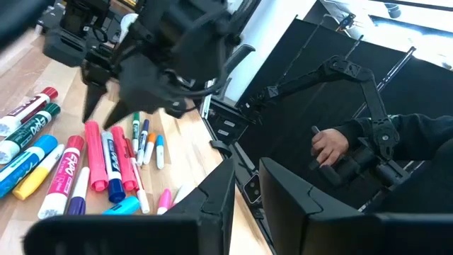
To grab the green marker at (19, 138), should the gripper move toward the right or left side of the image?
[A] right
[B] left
[B] left

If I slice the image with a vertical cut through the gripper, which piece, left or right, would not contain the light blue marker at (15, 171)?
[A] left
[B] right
[B] right

